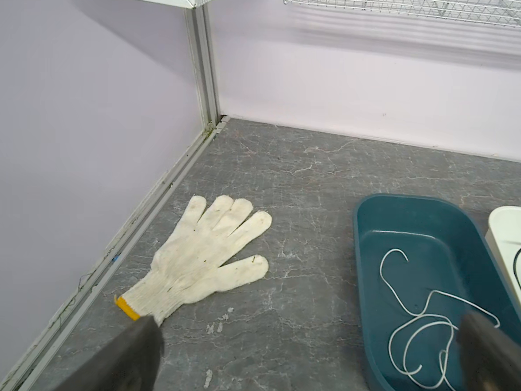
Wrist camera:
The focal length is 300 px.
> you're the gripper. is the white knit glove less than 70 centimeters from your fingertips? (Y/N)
Y
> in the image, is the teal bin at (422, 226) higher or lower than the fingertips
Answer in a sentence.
In the image, the teal bin at (422, 226) appears higher than the fingertips.
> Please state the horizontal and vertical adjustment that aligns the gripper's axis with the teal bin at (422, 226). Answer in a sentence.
You'd move 18.3 centimeters right and 18.9 centimeters down.
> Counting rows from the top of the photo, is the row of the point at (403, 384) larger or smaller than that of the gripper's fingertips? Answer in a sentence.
The row number is larger for the point at (403, 384).
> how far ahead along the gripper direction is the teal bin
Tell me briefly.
Roughly 29.5 centimeters ahead of the tips.
